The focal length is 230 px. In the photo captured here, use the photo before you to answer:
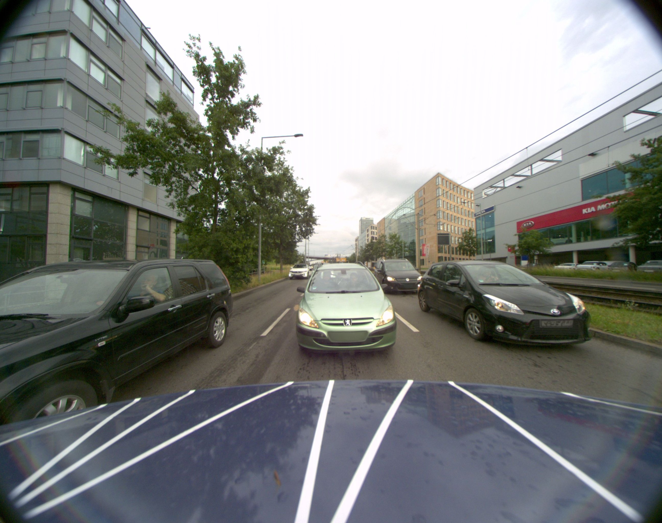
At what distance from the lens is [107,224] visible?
1839 cm

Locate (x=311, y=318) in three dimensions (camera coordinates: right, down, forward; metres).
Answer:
(-0.34, 0.88, 3.75)

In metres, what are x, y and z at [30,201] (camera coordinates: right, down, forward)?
(-19.99, -4.17, 15.39)

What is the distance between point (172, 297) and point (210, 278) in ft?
3.93

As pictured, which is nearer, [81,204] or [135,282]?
[135,282]

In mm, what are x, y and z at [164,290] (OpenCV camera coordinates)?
(-2309, 361, 3193)

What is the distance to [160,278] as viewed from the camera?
10.7 ft

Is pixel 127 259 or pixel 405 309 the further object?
pixel 127 259

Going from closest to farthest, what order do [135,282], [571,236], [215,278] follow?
[135,282] → [215,278] → [571,236]

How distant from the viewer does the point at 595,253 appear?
40325 millimetres

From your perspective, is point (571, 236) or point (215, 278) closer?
point (215, 278)

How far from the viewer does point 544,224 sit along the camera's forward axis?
122 feet

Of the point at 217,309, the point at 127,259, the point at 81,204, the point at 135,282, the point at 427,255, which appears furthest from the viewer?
the point at 427,255

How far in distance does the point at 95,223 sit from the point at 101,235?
2.97ft

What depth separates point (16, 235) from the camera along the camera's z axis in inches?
599

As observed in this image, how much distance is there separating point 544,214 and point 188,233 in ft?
160

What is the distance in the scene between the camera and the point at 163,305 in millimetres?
3252

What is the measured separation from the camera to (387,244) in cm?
7774

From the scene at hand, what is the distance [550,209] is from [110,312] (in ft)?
166

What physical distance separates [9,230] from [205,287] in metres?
22.5

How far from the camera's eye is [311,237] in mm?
28113

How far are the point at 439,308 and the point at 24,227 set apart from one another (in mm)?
25133

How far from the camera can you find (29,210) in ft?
56.5
